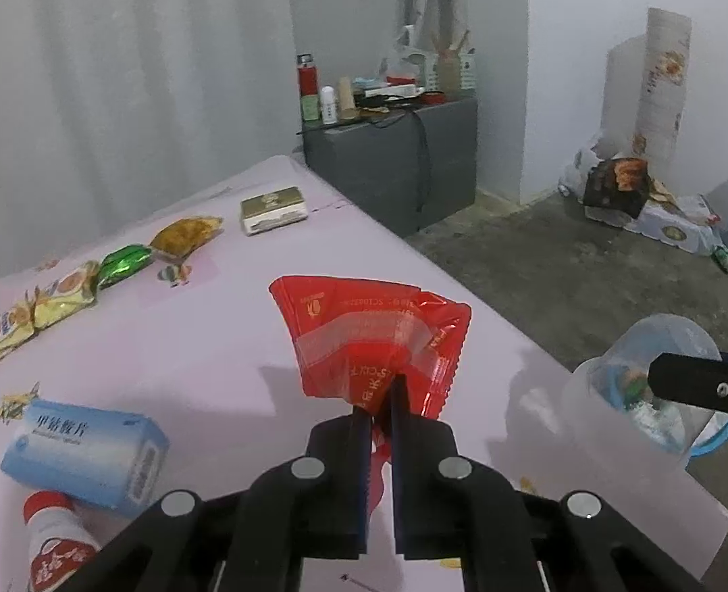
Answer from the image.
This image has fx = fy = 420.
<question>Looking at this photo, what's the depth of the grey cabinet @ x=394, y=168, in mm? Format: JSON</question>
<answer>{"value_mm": 1152}</answer>
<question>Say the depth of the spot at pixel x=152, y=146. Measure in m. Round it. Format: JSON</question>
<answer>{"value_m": 0.93}</answer>
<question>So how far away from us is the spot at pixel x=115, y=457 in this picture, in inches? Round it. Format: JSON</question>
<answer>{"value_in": 9}</answer>
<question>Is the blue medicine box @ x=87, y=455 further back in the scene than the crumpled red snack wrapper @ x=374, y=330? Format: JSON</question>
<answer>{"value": true}</answer>
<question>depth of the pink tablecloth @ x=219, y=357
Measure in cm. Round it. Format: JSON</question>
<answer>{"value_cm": 33}</answer>
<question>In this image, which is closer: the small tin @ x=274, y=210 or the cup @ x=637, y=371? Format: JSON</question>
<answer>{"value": "cup"}</answer>
